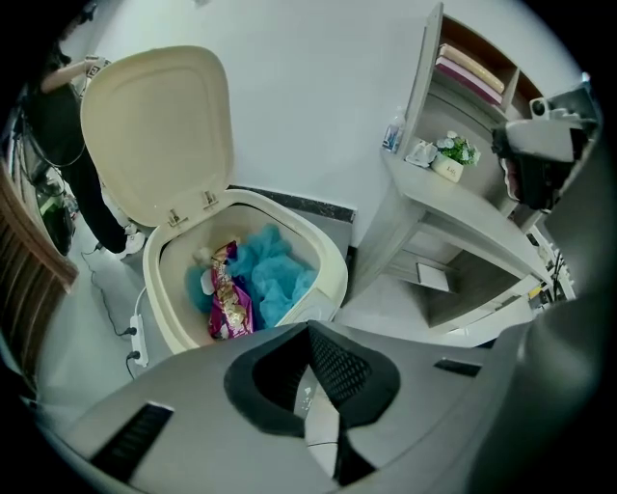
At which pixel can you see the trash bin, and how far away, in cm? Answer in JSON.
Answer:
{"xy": [329, 265], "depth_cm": 15.7}

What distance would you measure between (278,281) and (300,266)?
0.148ft

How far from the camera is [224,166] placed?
8.28 inches

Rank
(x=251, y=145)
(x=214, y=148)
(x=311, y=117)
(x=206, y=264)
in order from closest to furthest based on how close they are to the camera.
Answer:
(x=214, y=148), (x=206, y=264), (x=311, y=117), (x=251, y=145)

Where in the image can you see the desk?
[463,217]

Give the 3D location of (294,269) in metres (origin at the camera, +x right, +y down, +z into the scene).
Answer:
(-0.024, 0.037, 0.236)

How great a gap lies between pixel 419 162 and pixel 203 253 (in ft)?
2.344

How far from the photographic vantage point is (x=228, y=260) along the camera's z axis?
0.252 m

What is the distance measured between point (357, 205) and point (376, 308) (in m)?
0.644

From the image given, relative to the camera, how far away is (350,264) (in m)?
1.001

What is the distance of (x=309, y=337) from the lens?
0.315ft

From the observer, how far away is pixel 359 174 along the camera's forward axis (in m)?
0.642

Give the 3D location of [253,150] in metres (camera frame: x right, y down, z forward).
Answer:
(-0.311, -0.537, 0.696)

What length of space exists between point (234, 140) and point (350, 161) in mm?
654

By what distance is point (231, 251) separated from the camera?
26.8 cm

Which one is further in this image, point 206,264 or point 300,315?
point 206,264

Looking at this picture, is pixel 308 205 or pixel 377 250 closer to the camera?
pixel 377 250

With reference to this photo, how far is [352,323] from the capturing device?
0.781 m

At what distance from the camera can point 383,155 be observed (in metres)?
0.445
